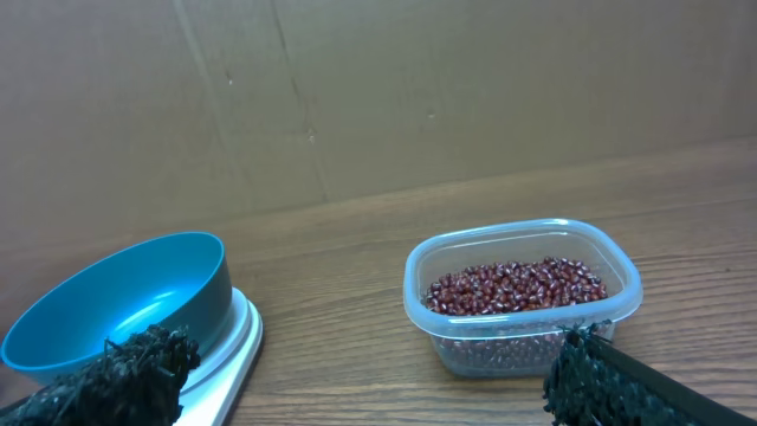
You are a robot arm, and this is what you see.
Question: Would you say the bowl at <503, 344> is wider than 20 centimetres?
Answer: nope

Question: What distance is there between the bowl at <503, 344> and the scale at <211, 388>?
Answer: Roughly 23 centimetres in a straight line.

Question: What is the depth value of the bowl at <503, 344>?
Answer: Looks like 25 centimetres.

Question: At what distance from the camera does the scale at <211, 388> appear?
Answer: It's 31 centimetres away.

